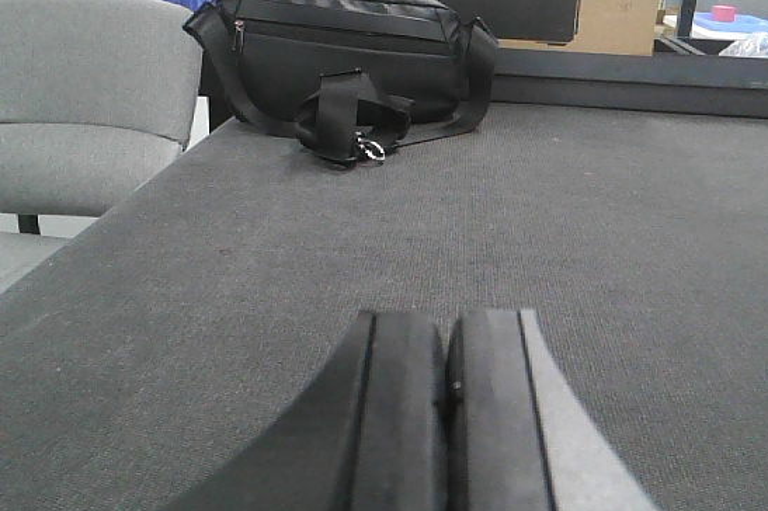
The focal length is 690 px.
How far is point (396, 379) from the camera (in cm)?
8.7
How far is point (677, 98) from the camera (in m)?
0.927
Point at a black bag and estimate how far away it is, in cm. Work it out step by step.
Location: (316, 63)
Endpoints: (207, 52), (489, 95)
Span in pixels = √((489 - 207)² + (95 - 52)²) = 285 px
Physical span ≈ 32.0 cm
Depth = focal length × physical span / span in pixels = 690 × 32.0 / 285 = 77.5 cm
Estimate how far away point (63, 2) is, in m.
1.181
